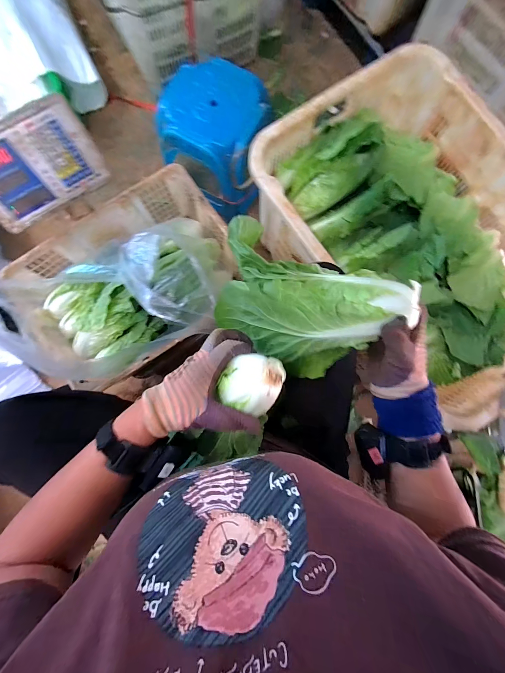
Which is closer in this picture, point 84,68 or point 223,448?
point 223,448

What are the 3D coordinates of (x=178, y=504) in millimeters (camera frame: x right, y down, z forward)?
(-63, 142, 226)

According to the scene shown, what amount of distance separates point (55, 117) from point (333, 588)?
2.490 ft

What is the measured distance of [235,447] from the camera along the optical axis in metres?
0.356

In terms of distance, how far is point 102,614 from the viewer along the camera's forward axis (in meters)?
0.167

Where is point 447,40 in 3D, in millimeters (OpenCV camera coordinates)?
(483, -734, 660)

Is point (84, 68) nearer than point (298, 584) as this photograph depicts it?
No

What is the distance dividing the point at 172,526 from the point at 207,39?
1152 millimetres

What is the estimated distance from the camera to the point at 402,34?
74.4cm

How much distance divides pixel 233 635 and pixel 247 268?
1.033ft

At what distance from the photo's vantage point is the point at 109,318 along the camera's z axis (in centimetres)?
55.0

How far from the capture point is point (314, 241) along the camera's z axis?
0.499 meters

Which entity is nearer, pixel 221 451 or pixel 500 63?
pixel 221 451

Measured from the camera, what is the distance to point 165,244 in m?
0.600

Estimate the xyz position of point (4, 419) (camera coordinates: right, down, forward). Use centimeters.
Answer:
(-37.2, 12.4, 40.1)

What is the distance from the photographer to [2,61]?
2.459 feet

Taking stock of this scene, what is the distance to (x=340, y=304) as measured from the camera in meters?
0.296

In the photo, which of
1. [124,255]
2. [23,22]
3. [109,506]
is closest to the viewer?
[109,506]

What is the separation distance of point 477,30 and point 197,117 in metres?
0.661

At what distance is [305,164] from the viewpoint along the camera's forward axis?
0.563 m

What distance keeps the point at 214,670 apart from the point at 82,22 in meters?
1.582

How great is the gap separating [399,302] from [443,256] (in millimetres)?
359

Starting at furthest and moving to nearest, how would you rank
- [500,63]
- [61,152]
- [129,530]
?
[500,63], [61,152], [129,530]
